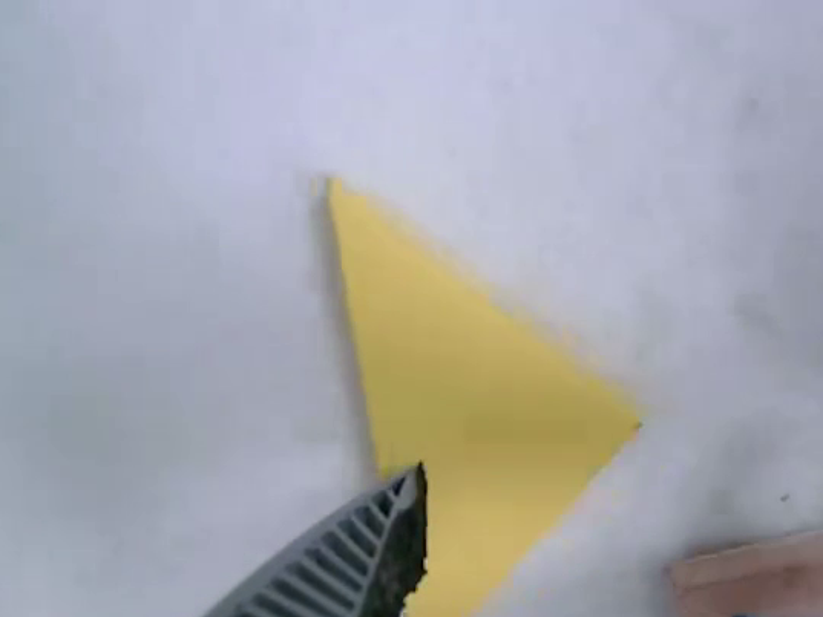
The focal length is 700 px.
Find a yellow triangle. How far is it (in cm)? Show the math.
Location: (511, 427)
Endpoints: (369, 422), (595, 376)
Apparent span = √((595 - 369)² + (422 - 376)²) = 231 px
Real span ≈ 4.4 cm
Depth = focal length × real span / apparent span = 700 × 4.4 / 231 = 13.3 cm
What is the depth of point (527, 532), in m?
0.141
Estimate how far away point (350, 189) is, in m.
0.120
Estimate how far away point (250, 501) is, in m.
0.149
